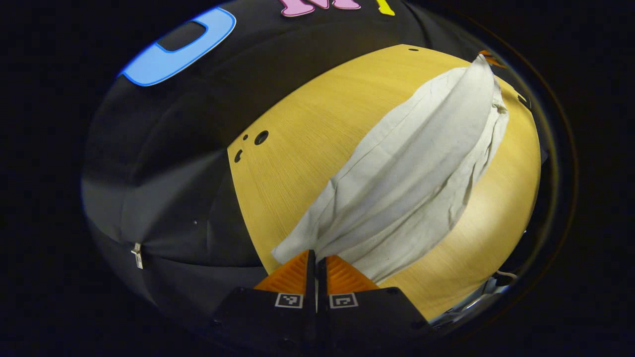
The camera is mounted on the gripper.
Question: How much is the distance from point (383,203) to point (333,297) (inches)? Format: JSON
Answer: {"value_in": 5.7}

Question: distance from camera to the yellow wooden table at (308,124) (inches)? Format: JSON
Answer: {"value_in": 14.2}

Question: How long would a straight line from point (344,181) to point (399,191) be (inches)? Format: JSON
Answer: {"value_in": 3.3}

